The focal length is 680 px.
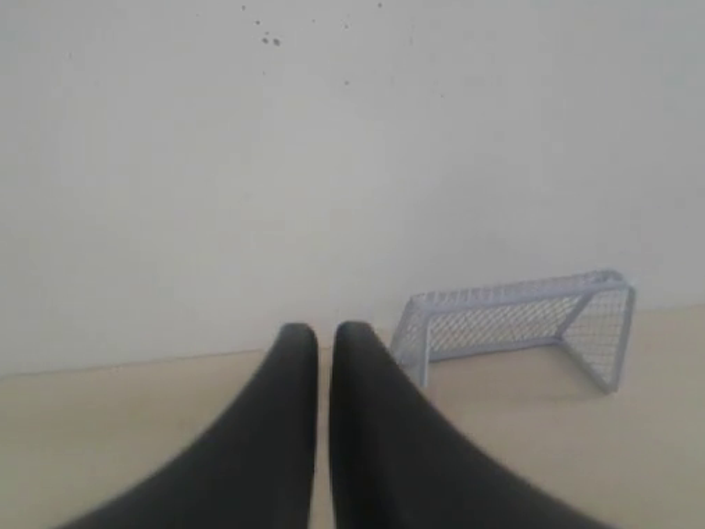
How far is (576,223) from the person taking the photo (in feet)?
2.326

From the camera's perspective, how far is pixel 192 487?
0.066 m

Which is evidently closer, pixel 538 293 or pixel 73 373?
pixel 538 293

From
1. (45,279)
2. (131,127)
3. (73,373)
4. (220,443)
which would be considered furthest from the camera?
(73,373)

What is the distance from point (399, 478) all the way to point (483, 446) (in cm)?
55.3

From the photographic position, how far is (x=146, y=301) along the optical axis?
657 millimetres

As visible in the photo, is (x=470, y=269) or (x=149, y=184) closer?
(x=149, y=184)

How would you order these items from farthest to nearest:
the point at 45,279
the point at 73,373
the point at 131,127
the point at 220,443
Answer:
the point at 73,373
the point at 45,279
the point at 131,127
the point at 220,443

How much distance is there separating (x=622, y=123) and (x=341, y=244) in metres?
0.290

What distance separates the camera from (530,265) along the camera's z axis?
0.727m

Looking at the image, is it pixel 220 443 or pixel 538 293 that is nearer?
pixel 220 443

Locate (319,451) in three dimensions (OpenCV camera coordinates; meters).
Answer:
(-0.005, 0.029, 0.110)

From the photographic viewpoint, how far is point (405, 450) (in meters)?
0.077

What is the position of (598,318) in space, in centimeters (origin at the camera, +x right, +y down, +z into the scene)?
(25.2, 5.4, 72.1)

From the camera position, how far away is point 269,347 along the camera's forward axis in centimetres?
71.2

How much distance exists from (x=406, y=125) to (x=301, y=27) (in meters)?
0.131

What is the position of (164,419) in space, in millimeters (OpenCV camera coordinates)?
(-168, 138, 619)

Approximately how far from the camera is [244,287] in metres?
0.671

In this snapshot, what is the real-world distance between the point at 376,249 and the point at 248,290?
0.133 metres

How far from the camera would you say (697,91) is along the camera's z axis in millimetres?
653

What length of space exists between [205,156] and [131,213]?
8.5cm

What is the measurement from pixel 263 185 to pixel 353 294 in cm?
15.4

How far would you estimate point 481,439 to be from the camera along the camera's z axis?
60.3 centimetres
